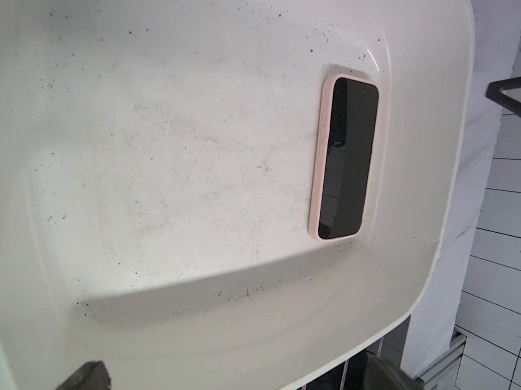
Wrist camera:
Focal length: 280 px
1. Please find the distance between the pink-cased phone and the gripper's fingertips. (in cm)
23.0 cm
